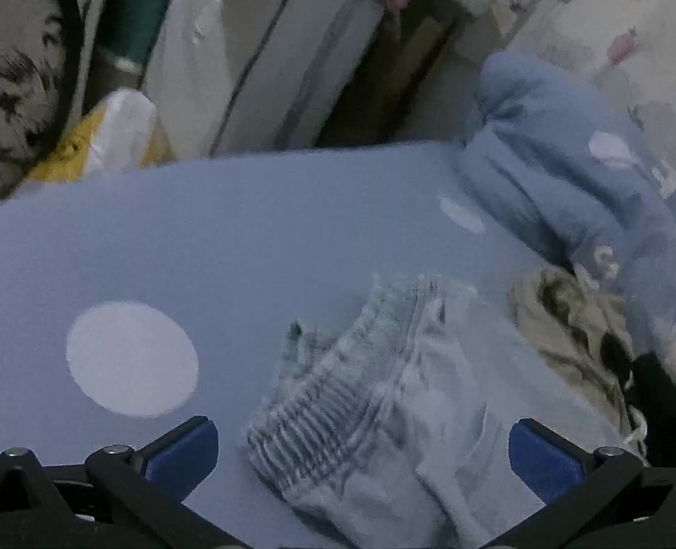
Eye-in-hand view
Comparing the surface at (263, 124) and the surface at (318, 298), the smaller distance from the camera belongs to the surface at (318, 298).
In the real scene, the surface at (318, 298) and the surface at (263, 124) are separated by 608 millimeters, point to point.
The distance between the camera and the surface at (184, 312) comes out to 321 millimeters.
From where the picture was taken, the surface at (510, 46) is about 1166 millimeters away.
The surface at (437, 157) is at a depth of 919 millimeters.
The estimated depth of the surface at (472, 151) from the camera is 840 millimeters.
